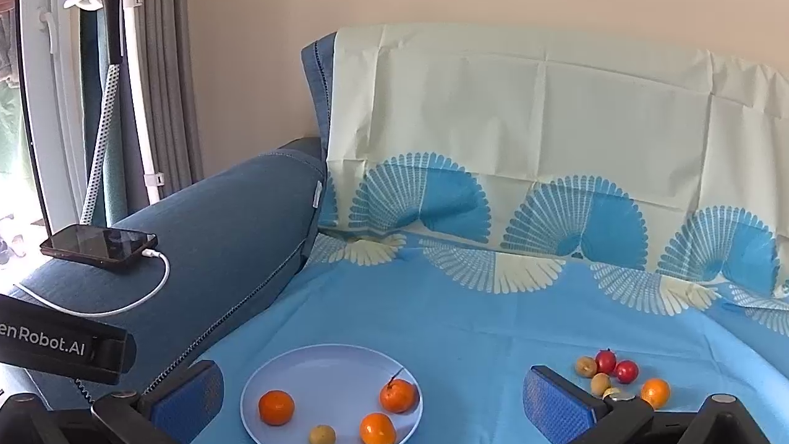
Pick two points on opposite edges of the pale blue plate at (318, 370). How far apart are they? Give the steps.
Real size ~ 20.1 cm
Opposite edges: (239, 408), (423, 408)
Apparent size = 423 - 239 = 184 px
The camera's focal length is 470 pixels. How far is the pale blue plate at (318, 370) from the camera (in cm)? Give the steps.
Distance from the camera = focal length * real size / apparent size = 470 * 20.1 / 184 = 51.3 cm
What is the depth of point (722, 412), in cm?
7.2
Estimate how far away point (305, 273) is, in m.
0.797
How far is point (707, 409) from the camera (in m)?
0.074
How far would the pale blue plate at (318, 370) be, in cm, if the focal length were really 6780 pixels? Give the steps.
Distance from the camera = focal length * real size / apparent size = 6780 * 20.1 / 184 = 740.6 cm
